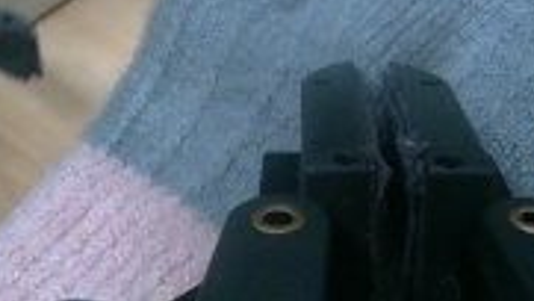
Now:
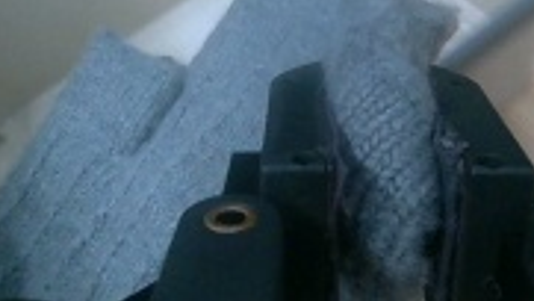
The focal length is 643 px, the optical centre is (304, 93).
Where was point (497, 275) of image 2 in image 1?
on the gripper
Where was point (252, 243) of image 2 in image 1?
on the gripper
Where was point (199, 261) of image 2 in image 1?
on the gripper
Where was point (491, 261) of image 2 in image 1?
on the gripper
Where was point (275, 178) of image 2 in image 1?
on the gripper
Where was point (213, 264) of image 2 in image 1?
on the gripper
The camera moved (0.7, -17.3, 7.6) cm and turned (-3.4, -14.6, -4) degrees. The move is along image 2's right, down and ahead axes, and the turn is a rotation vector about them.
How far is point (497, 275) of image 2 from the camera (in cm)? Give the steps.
In image 1: it moves with the camera, so can't triangulate
Depth by eye: about 7.9 cm
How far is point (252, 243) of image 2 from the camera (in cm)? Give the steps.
In image 1: it moves with the camera, so can't triangulate
Depth by eye: about 6.8 cm
